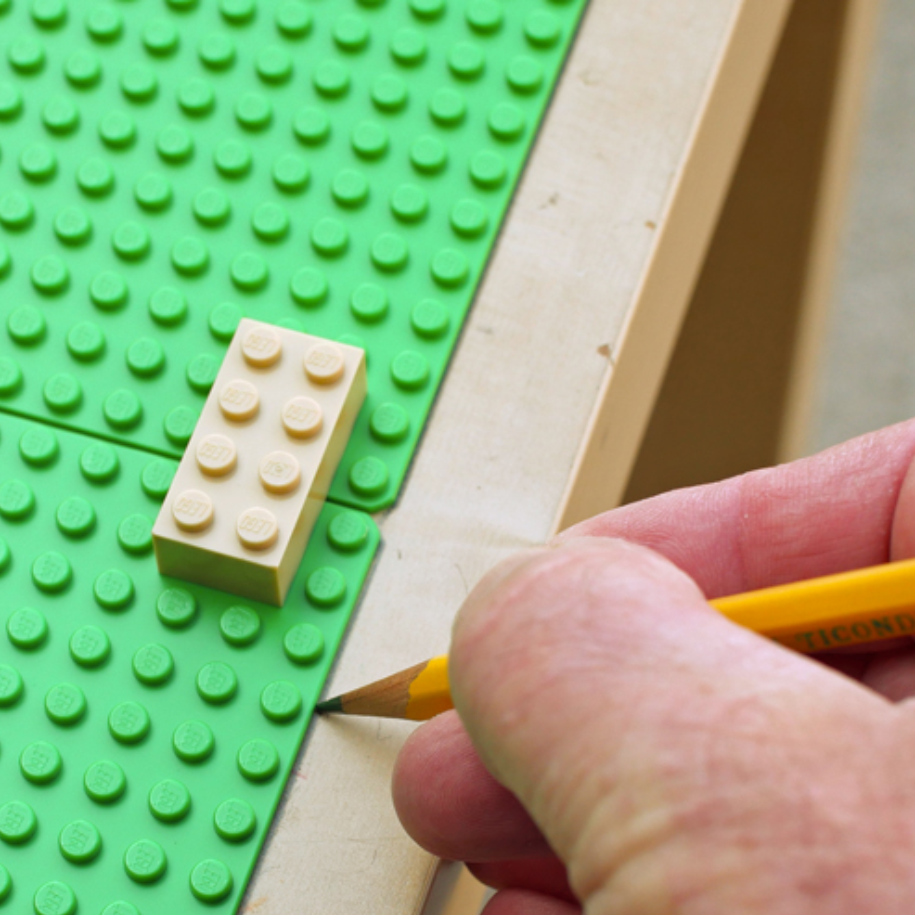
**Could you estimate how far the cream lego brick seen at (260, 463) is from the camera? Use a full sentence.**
The estimated depth of the cream lego brick seen at (260, 463) from the camera is 21.5 centimetres.

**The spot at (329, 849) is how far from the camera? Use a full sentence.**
The estimated depth of the spot at (329, 849) from the camera is 20.7 centimetres.

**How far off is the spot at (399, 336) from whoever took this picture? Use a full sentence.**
Relative to the camera, the spot at (399, 336) sits at a depth of 23.2 centimetres.

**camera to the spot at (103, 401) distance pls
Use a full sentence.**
In camera coordinates, the spot at (103, 401) has a depth of 22.7 centimetres.

